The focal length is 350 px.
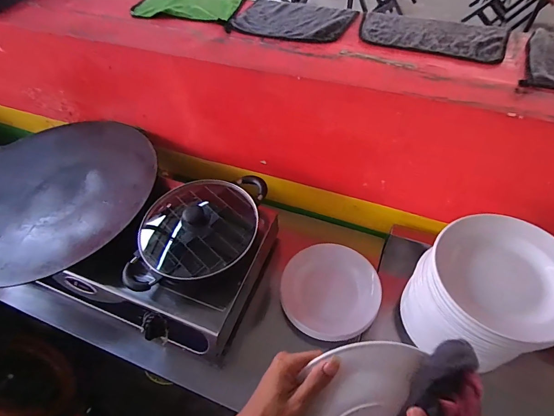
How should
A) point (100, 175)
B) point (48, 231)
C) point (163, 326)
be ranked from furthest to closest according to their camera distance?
point (100, 175) > point (48, 231) > point (163, 326)

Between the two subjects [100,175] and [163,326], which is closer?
[163,326]

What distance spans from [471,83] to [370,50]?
20.2 cm

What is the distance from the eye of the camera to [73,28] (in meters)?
0.931

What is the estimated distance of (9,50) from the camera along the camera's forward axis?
3.405ft

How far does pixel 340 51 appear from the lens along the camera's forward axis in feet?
2.303

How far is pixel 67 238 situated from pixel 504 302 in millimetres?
886

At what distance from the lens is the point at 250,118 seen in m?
0.797

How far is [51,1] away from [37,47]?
14.0 centimetres

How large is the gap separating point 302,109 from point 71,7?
746 millimetres

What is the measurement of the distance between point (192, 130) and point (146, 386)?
3.533ft

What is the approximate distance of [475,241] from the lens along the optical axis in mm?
610

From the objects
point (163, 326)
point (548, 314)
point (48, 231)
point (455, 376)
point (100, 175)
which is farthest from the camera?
point (100, 175)

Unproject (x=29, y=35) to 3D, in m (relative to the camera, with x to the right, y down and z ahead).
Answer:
(-0.749, -0.519, 1.048)

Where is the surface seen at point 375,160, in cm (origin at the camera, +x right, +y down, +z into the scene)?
(20.9, -10.0, 74.7)

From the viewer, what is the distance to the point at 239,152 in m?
0.877

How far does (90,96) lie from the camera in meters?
0.950

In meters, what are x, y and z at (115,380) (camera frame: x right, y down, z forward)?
(-0.617, 0.660, 1.276)

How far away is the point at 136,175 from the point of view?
0.865 m

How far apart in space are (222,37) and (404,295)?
69.9cm

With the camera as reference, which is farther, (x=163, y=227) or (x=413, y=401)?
(x=163, y=227)

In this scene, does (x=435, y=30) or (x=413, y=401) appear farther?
(x=435, y=30)

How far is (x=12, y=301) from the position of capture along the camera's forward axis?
2.912 ft
